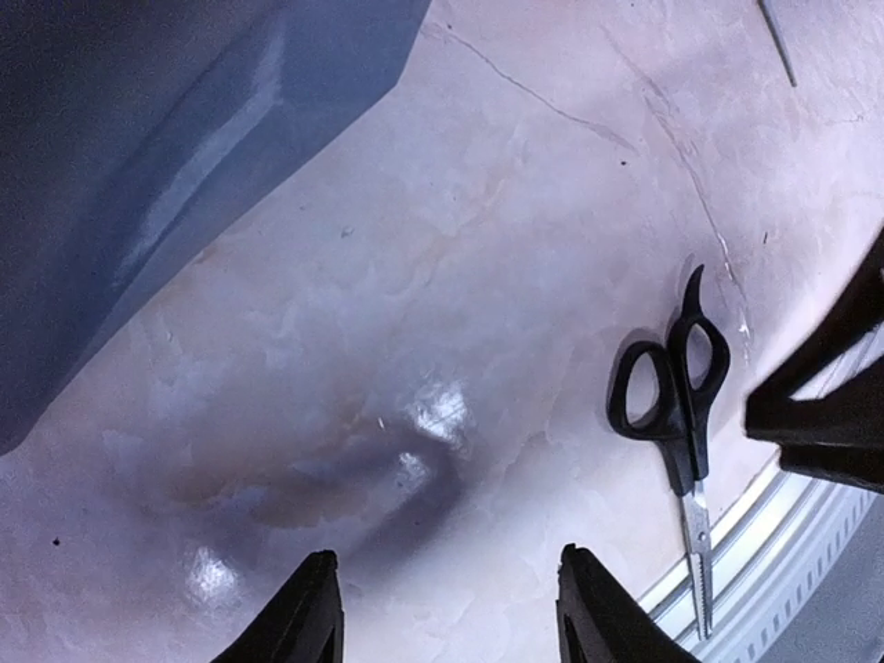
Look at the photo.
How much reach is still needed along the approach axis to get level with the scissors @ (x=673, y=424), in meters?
About 0.057 meters along the axis.
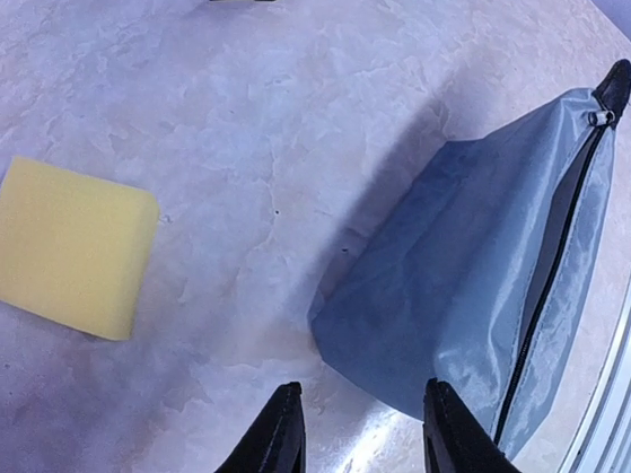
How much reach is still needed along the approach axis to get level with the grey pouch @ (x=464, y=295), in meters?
About 0.047 meters along the axis.
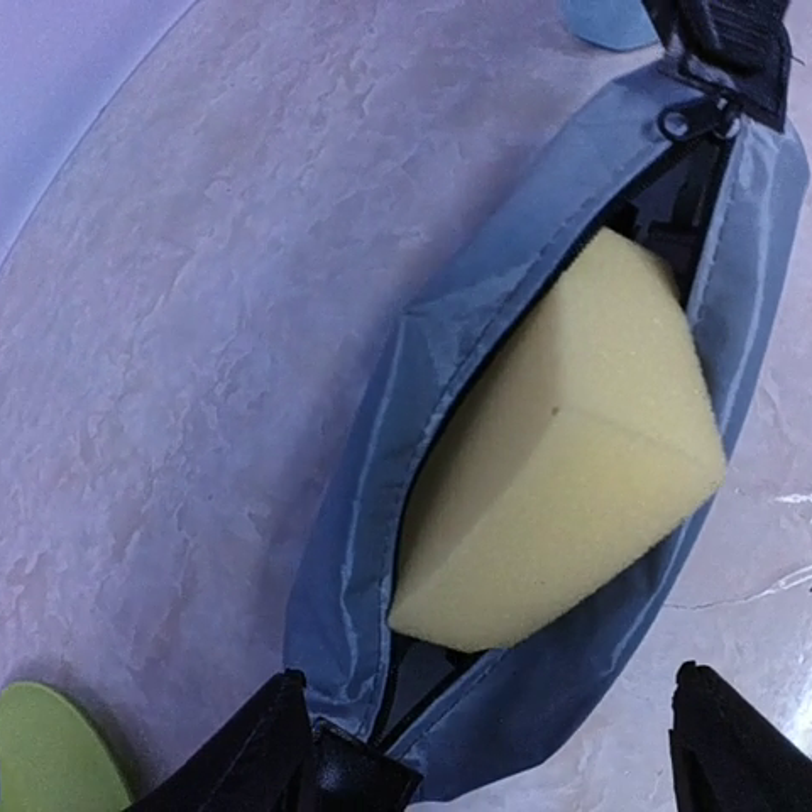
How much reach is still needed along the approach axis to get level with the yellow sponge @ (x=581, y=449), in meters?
About 0.016 meters along the axis.
